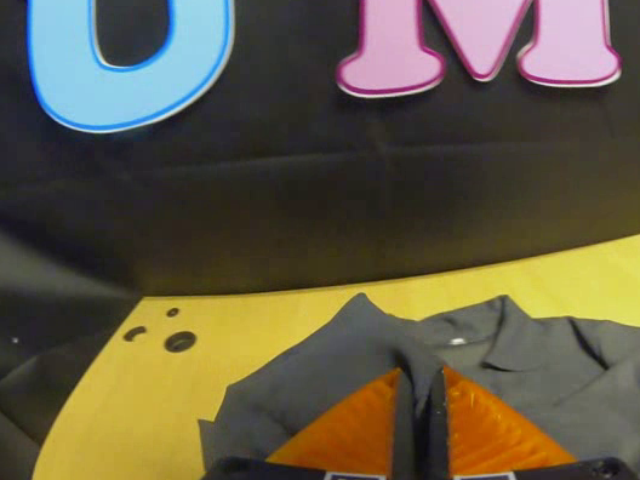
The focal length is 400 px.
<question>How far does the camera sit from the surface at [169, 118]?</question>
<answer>Looks like 0.425 metres.</answer>
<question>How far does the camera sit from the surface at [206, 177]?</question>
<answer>Looks like 0.483 metres.</answer>
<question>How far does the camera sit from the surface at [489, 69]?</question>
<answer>Looks like 0.367 metres.</answer>
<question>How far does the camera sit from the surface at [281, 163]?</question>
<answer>Looks like 0.468 metres.</answer>
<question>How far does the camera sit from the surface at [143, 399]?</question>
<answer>Looks like 0.432 metres.</answer>
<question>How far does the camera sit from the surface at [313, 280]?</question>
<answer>Looks like 0.606 metres.</answer>
